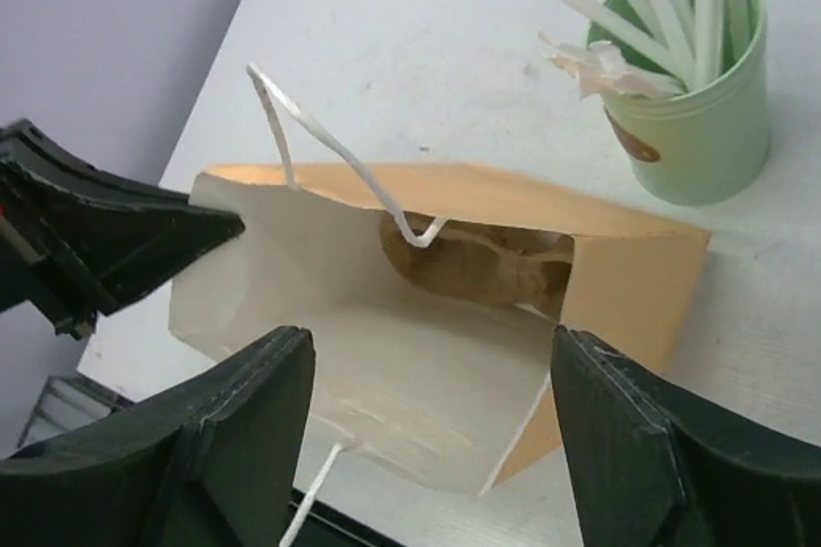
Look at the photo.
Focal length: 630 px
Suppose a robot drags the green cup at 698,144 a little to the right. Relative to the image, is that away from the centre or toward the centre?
Away from the centre.

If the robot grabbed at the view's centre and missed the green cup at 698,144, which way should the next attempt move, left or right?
Right.

